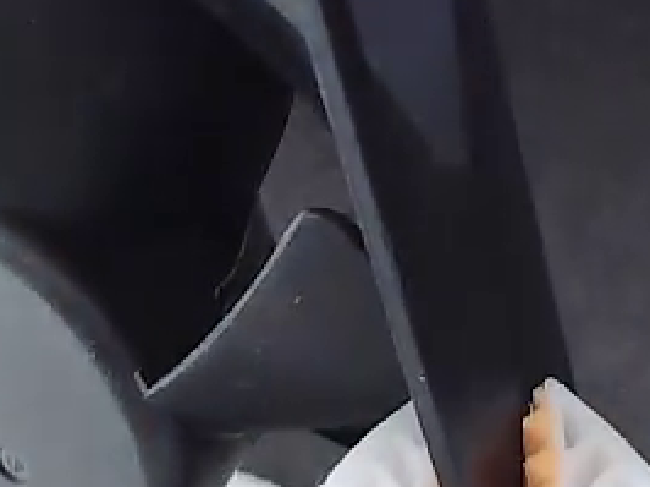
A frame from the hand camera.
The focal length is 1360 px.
Input: From the viewpoint of this shot, is the point at (387, 390) under 7 centimeters away?
Output: No.
Input: From the viewpoint of this shot, is the point at (423, 324) under 7 centimeters away?
Output: No.
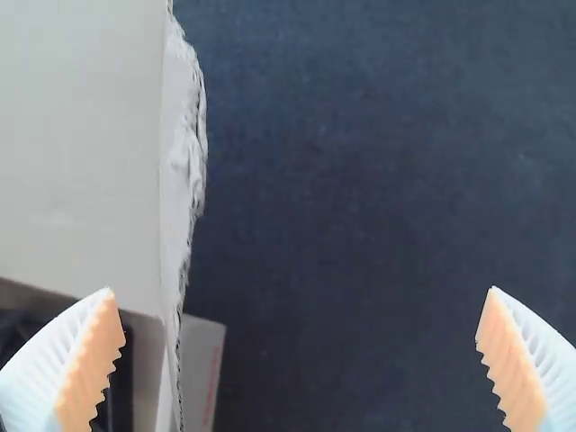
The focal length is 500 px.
Input: From the viewpoint of this shot, is the point at (433, 171) under 60 centimeters away?
Output: Yes.
Input: From the viewpoint of this shot, is the point at (424, 125) under 10 centimeters away?
Output: No.
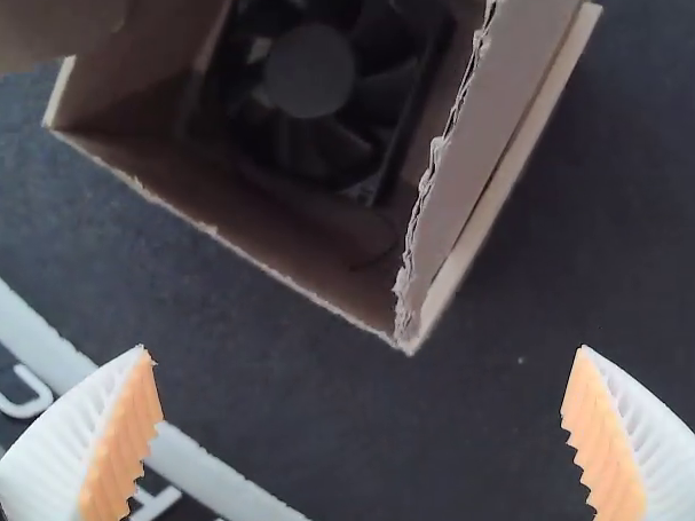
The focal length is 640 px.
Input: From the viewpoint of this shot, is the point at (210, 391) under 20 centimeters away?
Output: No.
Input: From the viewpoint of this shot, is the point at (482, 278) under 40 centimeters away?
Output: Yes.
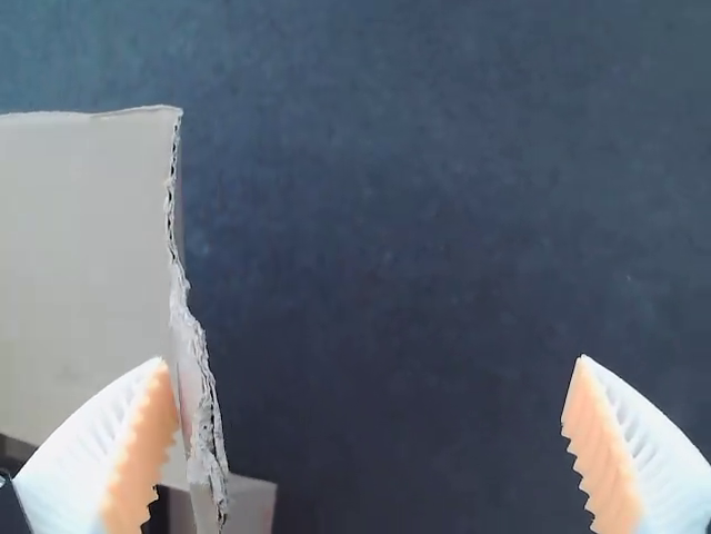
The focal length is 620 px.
Input: From the viewpoint of this shot, is the point at (450, 485) under 11 centimeters away?
Output: No.
Input: From the viewpoint of this shot, is the point at (389, 168) under 16 centimeters away?
Output: No.
